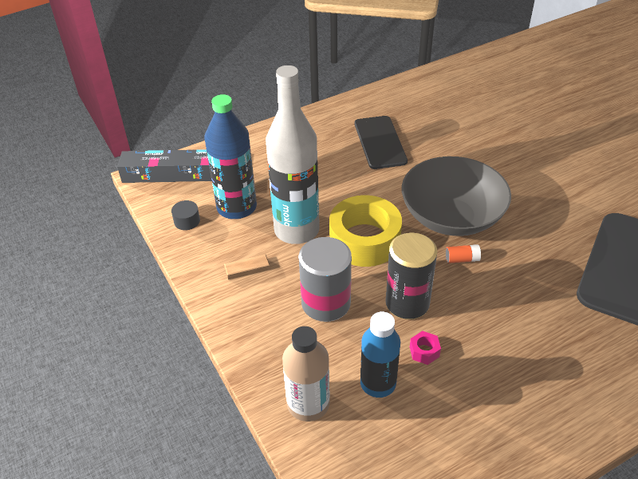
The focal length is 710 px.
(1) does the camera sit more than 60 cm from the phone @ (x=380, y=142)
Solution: Yes.
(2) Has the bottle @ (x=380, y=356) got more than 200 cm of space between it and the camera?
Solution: No.
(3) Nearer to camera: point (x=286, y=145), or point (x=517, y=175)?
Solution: Point (x=286, y=145).
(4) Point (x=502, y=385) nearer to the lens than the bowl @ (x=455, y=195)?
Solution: Yes.
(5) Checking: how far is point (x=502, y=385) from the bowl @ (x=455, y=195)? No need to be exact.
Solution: 38 cm.
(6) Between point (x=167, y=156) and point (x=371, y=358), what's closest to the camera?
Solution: Point (x=371, y=358).
